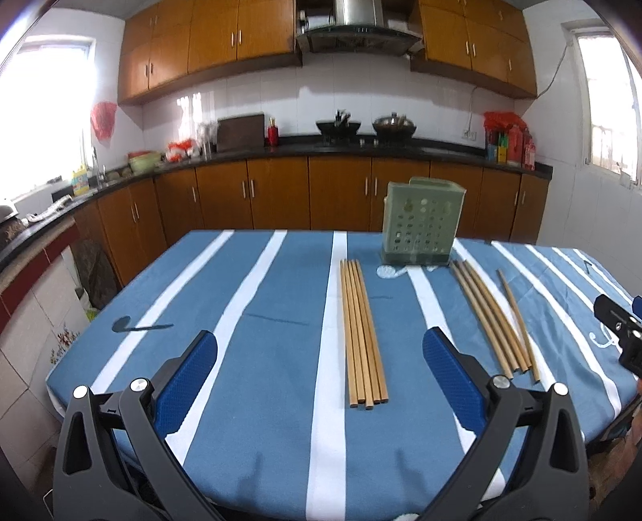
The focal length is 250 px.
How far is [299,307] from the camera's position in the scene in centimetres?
32.3

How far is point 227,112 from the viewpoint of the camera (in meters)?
1.73

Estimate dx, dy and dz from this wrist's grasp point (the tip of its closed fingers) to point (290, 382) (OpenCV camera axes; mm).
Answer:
(-28, 84, 88)

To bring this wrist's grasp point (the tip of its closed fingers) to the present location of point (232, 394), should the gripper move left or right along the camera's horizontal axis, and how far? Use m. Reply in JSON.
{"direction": "left", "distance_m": 0.083}

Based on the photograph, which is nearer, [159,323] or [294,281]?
[159,323]

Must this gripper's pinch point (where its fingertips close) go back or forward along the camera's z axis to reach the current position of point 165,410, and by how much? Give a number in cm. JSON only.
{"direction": "back", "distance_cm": 7.2}

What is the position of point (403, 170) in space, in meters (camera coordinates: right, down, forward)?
(0.507, -0.548, 1.389)

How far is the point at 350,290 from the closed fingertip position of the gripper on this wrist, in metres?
0.22

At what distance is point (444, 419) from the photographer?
0.17 m

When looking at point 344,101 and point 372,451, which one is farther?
point 344,101

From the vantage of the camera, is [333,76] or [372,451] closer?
[372,451]

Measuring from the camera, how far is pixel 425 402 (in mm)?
189

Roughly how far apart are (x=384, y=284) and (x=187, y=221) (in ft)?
5.39

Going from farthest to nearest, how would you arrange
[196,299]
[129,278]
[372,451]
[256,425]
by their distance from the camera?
[129,278], [196,299], [256,425], [372,451]

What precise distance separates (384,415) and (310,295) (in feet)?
0.66

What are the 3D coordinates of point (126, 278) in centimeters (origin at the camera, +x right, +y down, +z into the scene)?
(-123.8, 11.5, 122.8)

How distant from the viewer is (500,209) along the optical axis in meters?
1.43

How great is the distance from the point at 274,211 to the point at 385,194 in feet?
2.33

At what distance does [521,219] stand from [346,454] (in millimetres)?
2078

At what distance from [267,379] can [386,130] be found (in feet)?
5.53

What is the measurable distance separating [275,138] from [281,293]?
1.76 meters

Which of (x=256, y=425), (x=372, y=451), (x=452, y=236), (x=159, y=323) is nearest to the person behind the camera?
(x=372, y=451)

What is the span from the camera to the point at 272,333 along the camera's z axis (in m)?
0.28

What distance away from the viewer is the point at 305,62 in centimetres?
151.8

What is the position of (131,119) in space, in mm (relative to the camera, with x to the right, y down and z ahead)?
(-1793, -1335, 1533)

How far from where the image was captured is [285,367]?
236 millimetres

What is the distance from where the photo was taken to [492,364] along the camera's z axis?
8.41 inches
